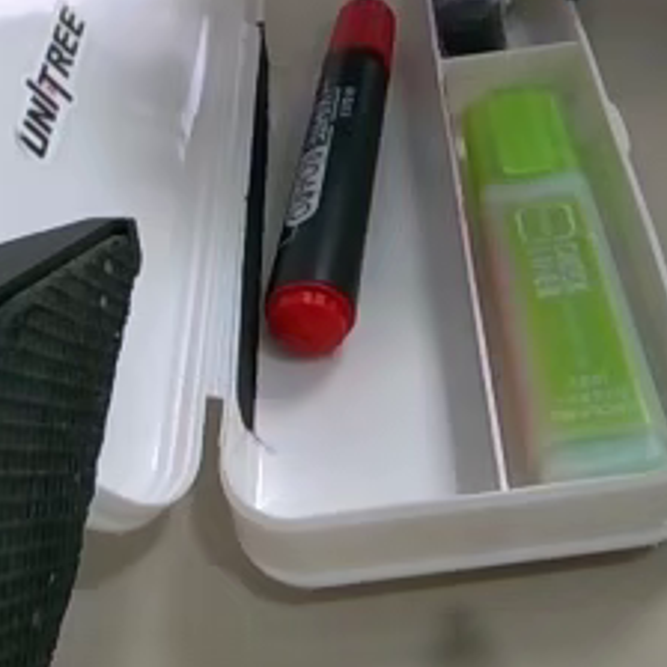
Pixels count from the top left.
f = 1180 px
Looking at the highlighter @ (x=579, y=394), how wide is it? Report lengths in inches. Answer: 1.0 in.
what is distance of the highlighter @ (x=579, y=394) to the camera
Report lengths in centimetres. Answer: 21.0 cm.
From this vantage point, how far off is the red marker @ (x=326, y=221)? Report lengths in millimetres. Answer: 244 mm.
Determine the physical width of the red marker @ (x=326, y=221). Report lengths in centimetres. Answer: 1.7 cm.
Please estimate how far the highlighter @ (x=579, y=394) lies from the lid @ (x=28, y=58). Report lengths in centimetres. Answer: 13.0 cm.
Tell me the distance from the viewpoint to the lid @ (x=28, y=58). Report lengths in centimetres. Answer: 24.0 cm.
